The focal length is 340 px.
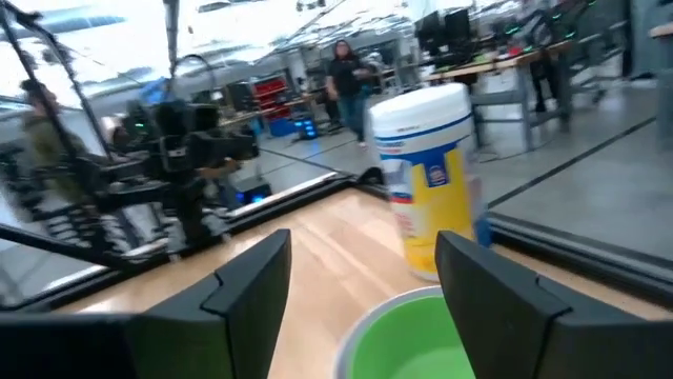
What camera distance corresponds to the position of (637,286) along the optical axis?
0.31 m

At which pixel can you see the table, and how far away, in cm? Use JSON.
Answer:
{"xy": [326, 244], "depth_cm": 57.5}

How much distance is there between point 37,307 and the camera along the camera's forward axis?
0.63 meters

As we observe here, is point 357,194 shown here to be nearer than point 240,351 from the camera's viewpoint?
No

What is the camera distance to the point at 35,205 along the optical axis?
6.589 ft

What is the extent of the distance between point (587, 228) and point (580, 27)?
303.9cm

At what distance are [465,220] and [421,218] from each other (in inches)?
1.80

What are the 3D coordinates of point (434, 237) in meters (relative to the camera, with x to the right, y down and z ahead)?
(0.107, 0.050, 0.368)

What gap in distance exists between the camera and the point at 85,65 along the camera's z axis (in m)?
4.06

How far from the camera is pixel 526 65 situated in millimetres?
3047

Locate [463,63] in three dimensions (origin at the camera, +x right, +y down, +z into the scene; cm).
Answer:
(133.7, -133.6, 356.9)

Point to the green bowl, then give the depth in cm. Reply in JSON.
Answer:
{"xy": [415, 337], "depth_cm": 29.7}

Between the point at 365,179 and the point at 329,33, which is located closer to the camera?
the point at 365,179

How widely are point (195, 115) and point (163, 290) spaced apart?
313 millimetres

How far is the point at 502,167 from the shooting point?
300.9cm

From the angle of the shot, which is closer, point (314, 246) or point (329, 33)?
point (314, 246)

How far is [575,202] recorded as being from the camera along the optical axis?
217.7 cm

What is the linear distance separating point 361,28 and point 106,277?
17.117 feet

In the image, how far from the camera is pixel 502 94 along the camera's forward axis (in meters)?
3.22
